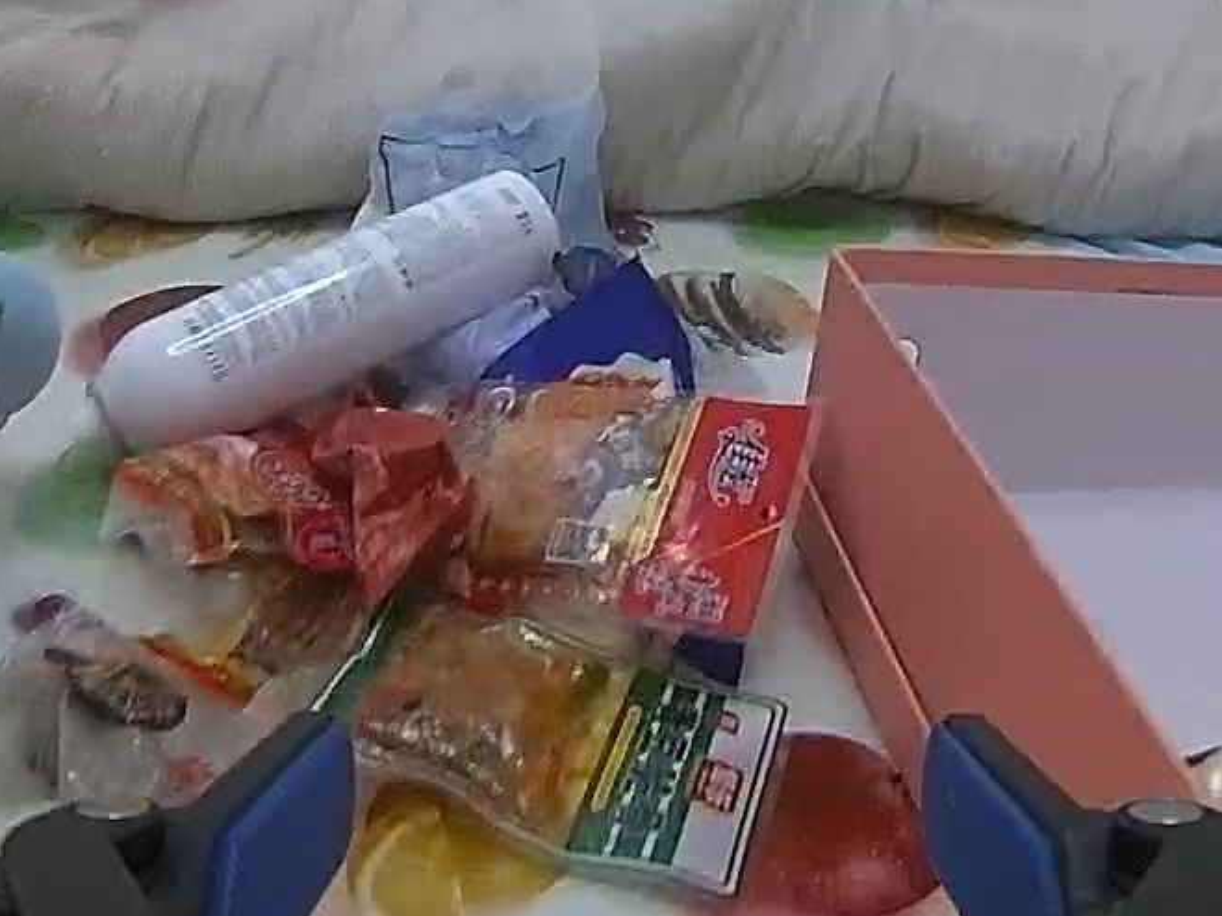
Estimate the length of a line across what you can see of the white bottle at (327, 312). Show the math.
True size ≈ 5.5 cm
Opposite edges: (302, 256), (356, 376)
Size in pixels = √((356 - 302)² + (376 - 256)²) = 132 px
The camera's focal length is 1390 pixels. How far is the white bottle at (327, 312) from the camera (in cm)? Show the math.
Distance = focal length × true size / size in pixels = 1390 × 5.5 / 132 = 57.9 cm
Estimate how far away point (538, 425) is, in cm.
54.7
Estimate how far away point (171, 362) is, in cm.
52.8
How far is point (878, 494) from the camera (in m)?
0.478
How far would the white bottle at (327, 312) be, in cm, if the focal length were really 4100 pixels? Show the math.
Distance = focal length × true size / size in pixels = 4100 × 5.5 / 132 = 170.8 cm
